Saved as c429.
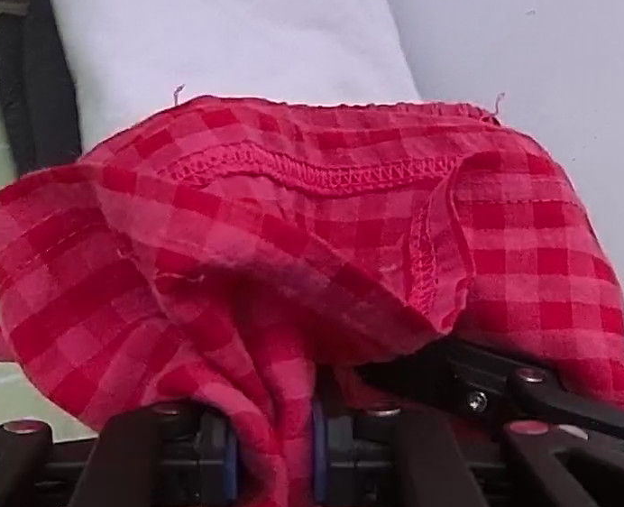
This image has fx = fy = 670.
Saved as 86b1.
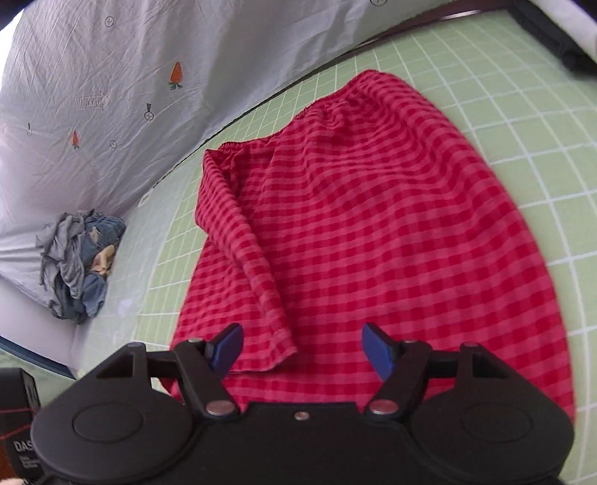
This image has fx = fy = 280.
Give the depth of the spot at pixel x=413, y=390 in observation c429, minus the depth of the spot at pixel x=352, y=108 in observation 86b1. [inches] -6.0 inches
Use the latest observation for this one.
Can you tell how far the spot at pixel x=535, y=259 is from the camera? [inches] 4.8 inches
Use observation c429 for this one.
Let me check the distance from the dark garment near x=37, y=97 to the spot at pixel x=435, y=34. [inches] 11.4 inches
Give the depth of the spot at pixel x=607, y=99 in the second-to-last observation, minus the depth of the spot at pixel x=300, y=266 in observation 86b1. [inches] 6.8 inches
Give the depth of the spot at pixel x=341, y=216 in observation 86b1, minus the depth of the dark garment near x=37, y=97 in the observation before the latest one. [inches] -4.4 inches
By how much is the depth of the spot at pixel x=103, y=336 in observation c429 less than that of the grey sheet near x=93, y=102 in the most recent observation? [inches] 14.9 inches
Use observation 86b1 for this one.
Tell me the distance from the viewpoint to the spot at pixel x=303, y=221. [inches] 10.3 inches
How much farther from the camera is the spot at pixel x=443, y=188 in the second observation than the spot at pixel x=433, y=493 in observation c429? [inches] 4.5 inches
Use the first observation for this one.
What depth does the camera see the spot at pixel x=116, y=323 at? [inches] 5.0 inches
